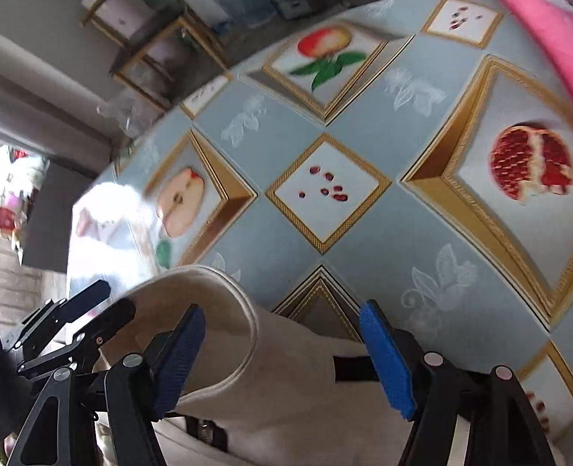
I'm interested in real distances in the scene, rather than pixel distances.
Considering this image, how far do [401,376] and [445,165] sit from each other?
134 millimetres

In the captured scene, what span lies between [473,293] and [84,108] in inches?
68.53

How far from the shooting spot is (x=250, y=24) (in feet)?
3.676

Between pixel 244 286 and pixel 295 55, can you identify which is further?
pixel 295 55

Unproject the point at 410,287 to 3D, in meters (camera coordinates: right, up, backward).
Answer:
(0.074, -0.032, -0.144)

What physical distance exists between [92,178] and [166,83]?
660 mm

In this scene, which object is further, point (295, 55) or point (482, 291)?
point (295, 55)

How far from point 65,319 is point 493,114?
0.362 m

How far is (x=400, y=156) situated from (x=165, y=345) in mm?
173

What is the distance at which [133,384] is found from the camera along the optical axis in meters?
0.060

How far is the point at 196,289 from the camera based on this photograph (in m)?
0.156

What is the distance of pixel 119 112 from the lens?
3.570 feet

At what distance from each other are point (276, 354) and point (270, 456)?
0.303 ft

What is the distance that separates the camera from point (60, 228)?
102.0 centimetres

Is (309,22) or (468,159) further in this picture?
(309,22)

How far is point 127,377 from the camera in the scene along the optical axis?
0.201ft

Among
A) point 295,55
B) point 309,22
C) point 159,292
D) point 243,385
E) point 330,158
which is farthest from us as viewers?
point 309,22

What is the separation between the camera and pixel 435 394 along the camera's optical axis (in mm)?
56

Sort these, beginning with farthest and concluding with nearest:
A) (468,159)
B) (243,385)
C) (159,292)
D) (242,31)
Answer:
(242,31)
(159,292)
(468,159)
(243,385)

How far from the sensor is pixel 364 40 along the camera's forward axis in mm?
203

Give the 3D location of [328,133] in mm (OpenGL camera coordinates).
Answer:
(33, 77, -195)

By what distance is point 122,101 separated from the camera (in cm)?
105.1

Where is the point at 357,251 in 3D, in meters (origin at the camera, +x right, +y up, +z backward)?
(0.045, -0.011, -0.165)
